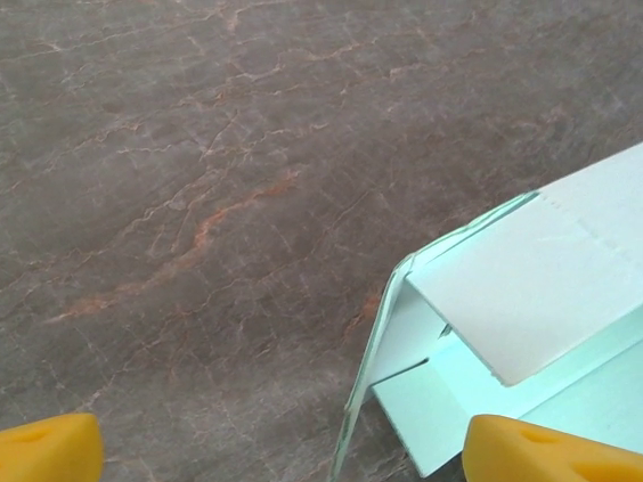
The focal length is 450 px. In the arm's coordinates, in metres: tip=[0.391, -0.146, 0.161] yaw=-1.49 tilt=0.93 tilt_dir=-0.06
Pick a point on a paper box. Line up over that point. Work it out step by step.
Paper box: at (515, 317)
Spot straight below the gripper: (232, 469)
Offset right in the picture ≈ 0.053 m
Offset up in the picture ≈ 0.025 m
Picture right, in the arm's axes = (cos(yaw), sin(yaw)) = (cos(-1.49), sin(-1.49)) = (0.081, -0.997)
Picture up, in the arm's axes = (-sin(yaw), cos(yaw)) = (0.997, 0.081)
Move = offset right × picture right + offset up × picture up = 0.053 × (0.081, -0.997) + 0.025 × (0.997, 0.081) = (0.029, -0.051) m
New position = tip + move = (0.391, -0.146) + (0.029, -0.051) = (0.420, -0.197) m
Length of the move = √(0.029² + (-0.051)²) = 0.059 m
Lined up before the move (within 0.02 m)? 0.059 ≥ 0.02, so no
